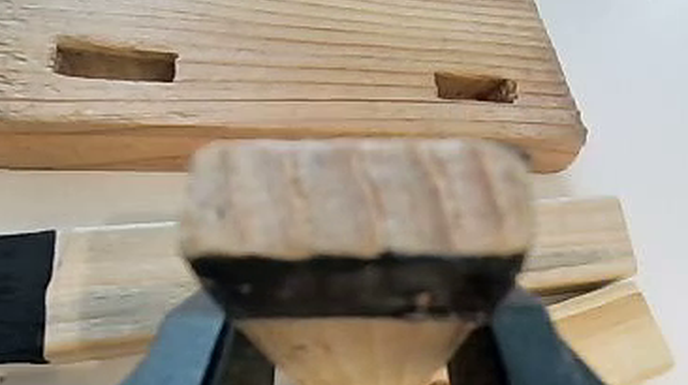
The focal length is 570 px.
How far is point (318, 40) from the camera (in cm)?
18.0
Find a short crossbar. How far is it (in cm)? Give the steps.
Location: (354, 209)
Edge pixels: (196, 274), (519, 274)
Apparent size = 519 - 196 = 323 px
Physical size ≈ 3.4 cm
Depth = focal length * physical size / apparent size = 570 * 3.4 / 323 = 6.0 cm
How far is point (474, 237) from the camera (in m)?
0.058
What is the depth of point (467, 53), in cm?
20.2
